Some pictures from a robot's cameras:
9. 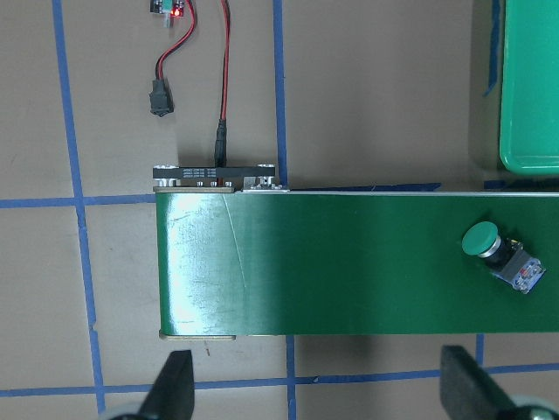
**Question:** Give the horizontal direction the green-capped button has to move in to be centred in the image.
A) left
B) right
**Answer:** A) left

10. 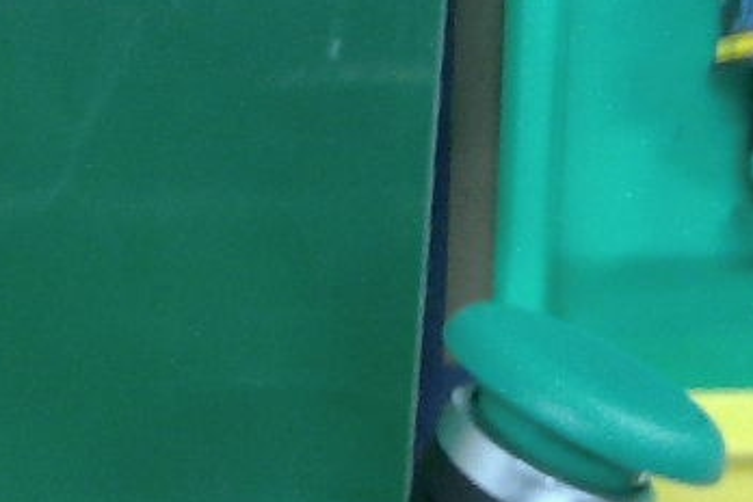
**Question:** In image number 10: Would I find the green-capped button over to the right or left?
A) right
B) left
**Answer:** A) right

